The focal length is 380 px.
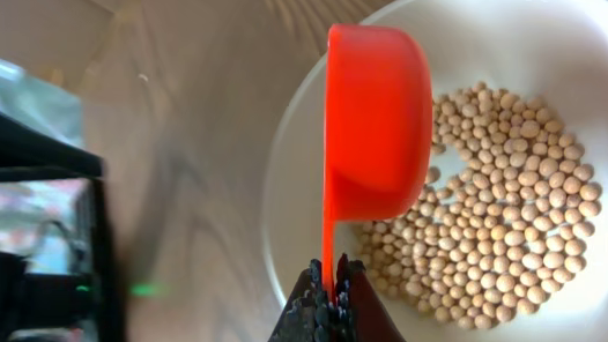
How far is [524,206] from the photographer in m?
0.170

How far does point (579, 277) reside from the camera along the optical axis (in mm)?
150

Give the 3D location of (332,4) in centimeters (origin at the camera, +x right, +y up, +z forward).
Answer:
(2.8, 16.3, 36.1)

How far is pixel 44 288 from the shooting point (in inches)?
17.65

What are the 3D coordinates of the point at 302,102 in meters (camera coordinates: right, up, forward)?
(-0.001, 0.035, 0.190)

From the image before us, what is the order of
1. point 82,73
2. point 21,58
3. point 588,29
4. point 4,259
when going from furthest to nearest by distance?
point 82,73, point 21,58, point 4,259, point 588,29

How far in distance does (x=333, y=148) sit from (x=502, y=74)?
14.1 centimetres

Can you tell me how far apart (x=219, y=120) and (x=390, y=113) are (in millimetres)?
368

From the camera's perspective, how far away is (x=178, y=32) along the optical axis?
22.99 inches

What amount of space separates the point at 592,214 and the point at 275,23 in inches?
14.01

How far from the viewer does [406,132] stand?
0.096 m

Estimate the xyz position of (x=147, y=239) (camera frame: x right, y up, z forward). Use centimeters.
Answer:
(-19.4, -8.6, 47.8)

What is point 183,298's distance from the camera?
1.303 ft

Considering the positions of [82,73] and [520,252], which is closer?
[520,252]

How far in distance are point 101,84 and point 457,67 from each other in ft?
2.506

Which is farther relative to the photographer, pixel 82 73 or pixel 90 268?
pixel 82 73

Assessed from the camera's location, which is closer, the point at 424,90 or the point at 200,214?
the point at 424,90

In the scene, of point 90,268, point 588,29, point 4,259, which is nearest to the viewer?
point 588,29

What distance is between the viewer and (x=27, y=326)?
1.411 ft

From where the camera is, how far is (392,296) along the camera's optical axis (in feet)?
0.630

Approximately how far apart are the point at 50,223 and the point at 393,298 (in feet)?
1.940

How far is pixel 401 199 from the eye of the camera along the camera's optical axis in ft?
0.325

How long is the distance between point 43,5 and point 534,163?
0.892 metres
